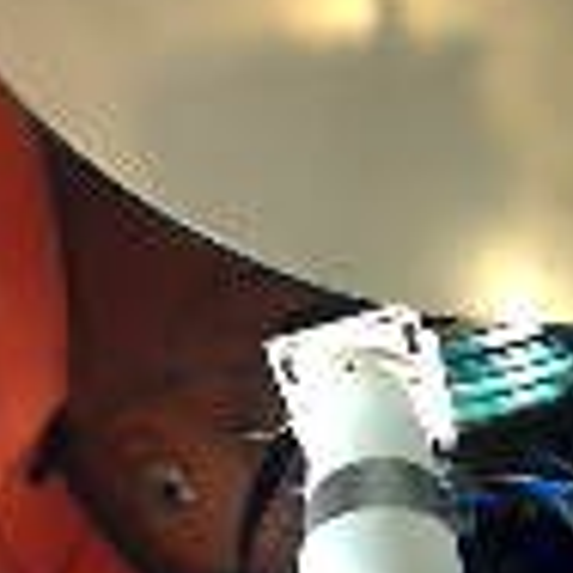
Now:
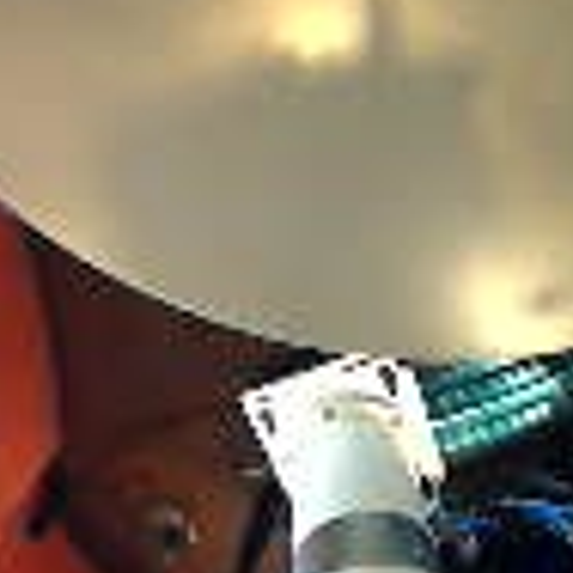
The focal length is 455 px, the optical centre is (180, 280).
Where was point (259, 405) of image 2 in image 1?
[283, 352]
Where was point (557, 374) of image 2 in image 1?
[567, 356]
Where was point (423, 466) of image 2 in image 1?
[435, 427]
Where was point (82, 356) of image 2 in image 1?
[96, 309]
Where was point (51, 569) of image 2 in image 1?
[49, 518]
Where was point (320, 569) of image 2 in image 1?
[337, 509]
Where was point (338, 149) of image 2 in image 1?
[383, 103]
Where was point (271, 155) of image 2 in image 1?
[318, 103]
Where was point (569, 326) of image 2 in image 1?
out of view
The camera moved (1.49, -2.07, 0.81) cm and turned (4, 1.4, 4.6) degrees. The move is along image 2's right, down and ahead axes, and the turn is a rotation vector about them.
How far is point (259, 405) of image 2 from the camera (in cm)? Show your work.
Match in image 1: (283, 352)
Lens distortion: small
With the camera's turn undone = (283, 352) rotated by (-4, -1.4, -4.6) degrees = (279, 376)
Parallax in y = 376 - 405 = -29 px
Pixels from centre = 376 - 280 = 96 px
Depth = (focal length * move down - pixels from centre * move ahead) / parallax = (455 * (-2.07) - 96 * 0.81) / (-29) = (-941.85 - 77.76) / (-29) = -1019.61 / (-29) = 35.2 cm
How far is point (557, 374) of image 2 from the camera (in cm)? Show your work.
Match in image 1: (567, 356)
Lens distortion: too large to triangulate
Depth by eye ~ 30.6 cm
